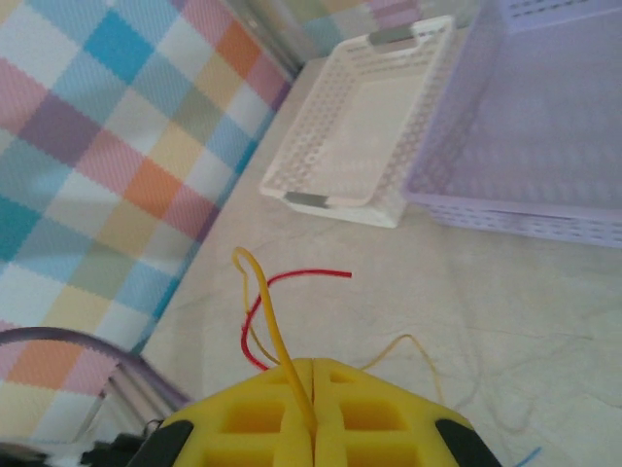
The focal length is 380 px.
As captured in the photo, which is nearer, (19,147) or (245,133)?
(19,147)

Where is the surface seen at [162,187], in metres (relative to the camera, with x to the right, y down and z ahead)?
(-0.279, -0.092, 0.739)

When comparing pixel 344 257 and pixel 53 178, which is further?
pixel 53 178

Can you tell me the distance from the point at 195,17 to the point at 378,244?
0.579 m

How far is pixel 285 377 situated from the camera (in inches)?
3.15

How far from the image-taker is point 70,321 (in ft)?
2.172

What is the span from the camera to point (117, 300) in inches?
28.07

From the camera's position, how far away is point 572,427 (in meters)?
0.300

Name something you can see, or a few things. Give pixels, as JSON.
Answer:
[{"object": "yellow cable", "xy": [279, 341]}]

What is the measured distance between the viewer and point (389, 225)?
1.603 feet

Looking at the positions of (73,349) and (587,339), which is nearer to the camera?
(587,339)

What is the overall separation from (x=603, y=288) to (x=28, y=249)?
2.472 ft

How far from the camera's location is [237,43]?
0.803 meters

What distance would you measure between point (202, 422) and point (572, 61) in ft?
1.840

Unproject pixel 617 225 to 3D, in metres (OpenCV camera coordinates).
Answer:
(0.242, -0.008, 0.295)

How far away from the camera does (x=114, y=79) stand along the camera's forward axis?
2.129 ft

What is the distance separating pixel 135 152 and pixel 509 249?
0.624 m

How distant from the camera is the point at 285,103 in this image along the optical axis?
0.824 metres
